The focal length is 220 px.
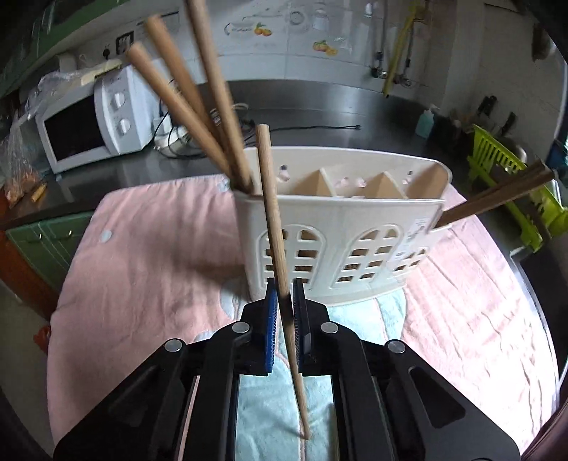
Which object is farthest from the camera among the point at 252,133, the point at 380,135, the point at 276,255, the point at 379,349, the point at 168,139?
the point at 380,135

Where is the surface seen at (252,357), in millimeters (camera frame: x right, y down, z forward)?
(-12, 46, 69)

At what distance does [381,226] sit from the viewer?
13.7 centimetres

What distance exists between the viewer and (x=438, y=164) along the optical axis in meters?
0.174

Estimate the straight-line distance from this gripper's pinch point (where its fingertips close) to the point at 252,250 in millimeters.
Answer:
36

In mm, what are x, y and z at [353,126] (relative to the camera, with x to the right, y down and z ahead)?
(238, -365, 690)

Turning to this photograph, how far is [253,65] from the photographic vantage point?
64.8cm

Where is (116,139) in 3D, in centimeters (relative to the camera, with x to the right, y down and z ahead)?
(-45.5, -24.0, 41.8)

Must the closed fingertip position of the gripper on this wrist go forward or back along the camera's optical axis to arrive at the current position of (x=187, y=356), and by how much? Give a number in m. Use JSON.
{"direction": "back", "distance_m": 0.066}

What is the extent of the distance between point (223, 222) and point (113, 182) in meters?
0.351

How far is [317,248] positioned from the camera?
0.148 m

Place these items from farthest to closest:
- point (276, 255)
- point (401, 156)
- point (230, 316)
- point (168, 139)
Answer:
point (168, 139), point (230, 316), point (401, 156), point (276, 255)

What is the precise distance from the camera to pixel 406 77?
69.3 centimetres

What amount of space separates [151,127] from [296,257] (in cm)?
59.9

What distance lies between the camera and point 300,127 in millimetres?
620

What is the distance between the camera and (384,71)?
27.23 inches

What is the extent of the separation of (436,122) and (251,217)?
997 millimetres

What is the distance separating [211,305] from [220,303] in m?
0.011

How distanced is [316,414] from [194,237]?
9.88 inches

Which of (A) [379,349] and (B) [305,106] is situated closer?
(A) [379,349]

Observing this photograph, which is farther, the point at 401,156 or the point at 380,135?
the point at 380,135

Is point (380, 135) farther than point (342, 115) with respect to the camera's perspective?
No

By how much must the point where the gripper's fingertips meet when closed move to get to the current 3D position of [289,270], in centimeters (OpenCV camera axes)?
(0.3, -0.3, 3.8)

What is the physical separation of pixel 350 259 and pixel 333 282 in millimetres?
34

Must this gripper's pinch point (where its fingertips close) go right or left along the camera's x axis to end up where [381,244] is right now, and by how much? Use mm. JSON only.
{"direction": "right", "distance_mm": 71}

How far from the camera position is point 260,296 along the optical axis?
0.674 feet

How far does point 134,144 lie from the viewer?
44.8 cm
